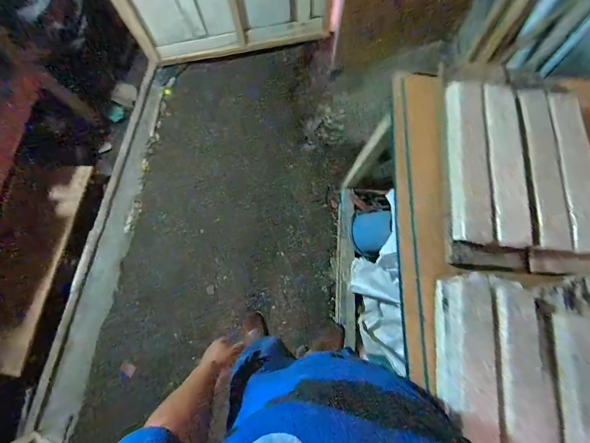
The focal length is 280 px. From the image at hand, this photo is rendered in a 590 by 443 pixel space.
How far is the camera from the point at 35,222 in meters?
1.284

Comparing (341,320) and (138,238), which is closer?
(341,320)

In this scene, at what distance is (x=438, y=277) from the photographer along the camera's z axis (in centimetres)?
63.6

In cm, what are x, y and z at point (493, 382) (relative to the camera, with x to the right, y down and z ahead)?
(34.2, 27.9, 50.6)

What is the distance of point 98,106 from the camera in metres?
1.539

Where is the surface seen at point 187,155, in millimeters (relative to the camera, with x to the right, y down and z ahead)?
(-665, -407, 1727)

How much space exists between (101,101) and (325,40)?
1364 millimetres

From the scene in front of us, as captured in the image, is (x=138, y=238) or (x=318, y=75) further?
(x=318, y=75)

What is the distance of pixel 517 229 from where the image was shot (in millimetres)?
605

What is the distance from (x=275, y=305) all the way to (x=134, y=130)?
1.327 meters

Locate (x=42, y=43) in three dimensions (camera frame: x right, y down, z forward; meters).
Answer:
(-1.153, -0.811, 1.252)

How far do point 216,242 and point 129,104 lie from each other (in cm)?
100.4

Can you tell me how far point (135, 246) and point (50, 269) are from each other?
380 mm

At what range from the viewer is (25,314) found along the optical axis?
1196mm

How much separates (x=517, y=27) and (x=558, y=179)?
0.950m

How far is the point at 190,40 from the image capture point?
1.599 metres

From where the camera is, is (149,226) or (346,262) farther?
(149,226)

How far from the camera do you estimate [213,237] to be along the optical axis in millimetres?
1507

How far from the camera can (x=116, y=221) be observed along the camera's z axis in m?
1.527

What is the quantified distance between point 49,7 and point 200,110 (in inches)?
30.64

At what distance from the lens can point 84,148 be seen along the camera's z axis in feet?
4.940

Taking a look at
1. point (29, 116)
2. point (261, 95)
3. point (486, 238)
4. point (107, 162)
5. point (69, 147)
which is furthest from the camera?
point (261, 95)

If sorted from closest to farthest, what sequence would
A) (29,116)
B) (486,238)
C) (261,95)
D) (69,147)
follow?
(486,238) → (29,116) → (69,147) → (261,95)
